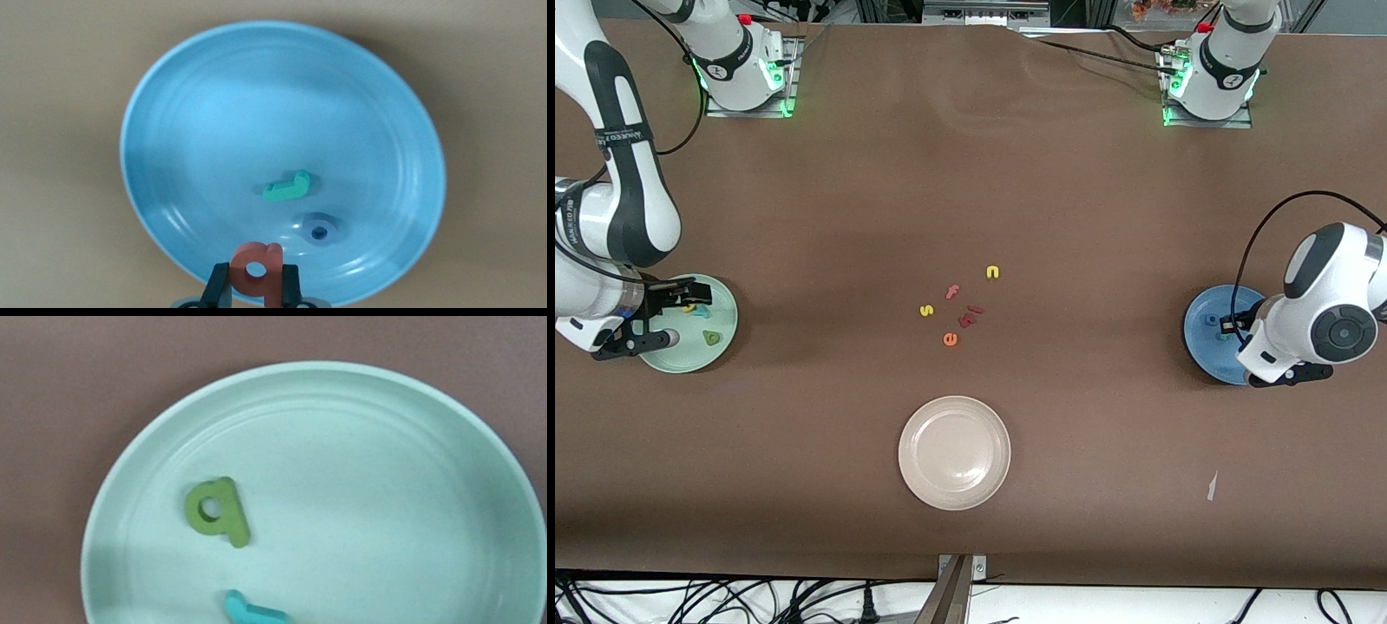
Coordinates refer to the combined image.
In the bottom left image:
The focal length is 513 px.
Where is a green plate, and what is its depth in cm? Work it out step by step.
Pixel: (406, 510)
Opposite edges: (85, 608), (544, 523)
Size in pixels = sqrt((544 - 85)**2 + (608 - 523)**2) = 467 px
True size ~ 19.4 cm
Depth = focal length * true size / size in pixels = 513 * 19.4 / 467 = 21.3 cm
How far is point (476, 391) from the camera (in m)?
0.209
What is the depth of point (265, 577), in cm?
24.1
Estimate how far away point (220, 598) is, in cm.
24.7
